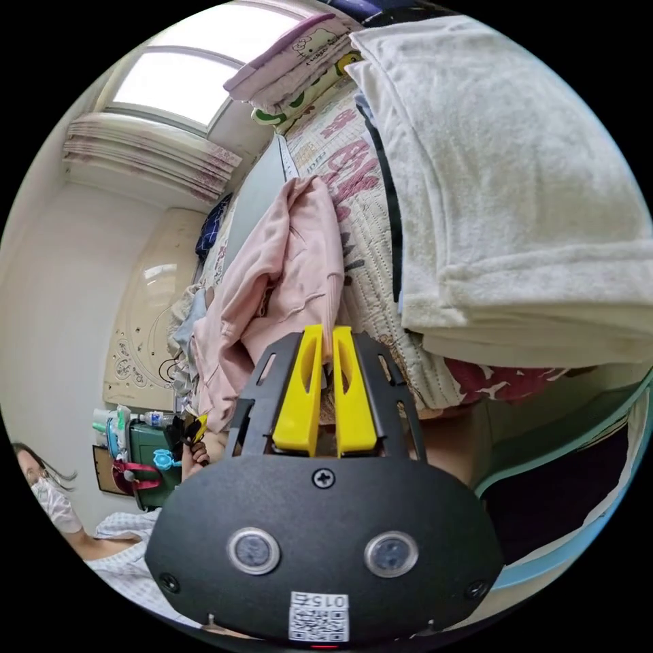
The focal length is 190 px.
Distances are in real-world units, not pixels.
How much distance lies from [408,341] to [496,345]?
0.306ft

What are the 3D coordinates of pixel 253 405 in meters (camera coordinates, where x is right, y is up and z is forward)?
(-0.029, -0.030, 0.073)

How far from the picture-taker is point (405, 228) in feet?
0.45

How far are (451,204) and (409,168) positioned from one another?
0.07 meters

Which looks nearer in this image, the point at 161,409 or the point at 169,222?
the point at 161,409

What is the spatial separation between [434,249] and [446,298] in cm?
4.9

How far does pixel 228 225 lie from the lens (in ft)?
3.46

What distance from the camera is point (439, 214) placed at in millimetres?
84

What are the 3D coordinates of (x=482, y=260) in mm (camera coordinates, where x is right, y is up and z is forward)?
(75, 33, 69)

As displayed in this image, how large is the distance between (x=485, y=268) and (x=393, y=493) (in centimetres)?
9.7

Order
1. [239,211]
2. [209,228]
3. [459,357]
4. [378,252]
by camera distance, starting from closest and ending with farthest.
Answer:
[459,357] < [378,252] < [239,211] < [209,228]

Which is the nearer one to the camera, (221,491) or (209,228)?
(221,491)

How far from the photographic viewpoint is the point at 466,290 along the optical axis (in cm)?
7.8

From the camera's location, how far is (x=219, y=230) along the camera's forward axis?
1346 millimetres

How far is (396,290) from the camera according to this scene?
0.18 m

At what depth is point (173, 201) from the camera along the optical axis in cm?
143.6

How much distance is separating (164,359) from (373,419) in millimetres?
1645

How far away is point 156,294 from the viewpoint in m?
1.23

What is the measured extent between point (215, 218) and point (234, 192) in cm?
36.6

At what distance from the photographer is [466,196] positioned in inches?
2.65

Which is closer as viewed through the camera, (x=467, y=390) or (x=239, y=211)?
(x=467, y=390)

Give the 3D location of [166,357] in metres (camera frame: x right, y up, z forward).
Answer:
(-1.203, -0.201, 1.158)

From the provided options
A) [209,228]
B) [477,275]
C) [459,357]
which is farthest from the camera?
[209,228]
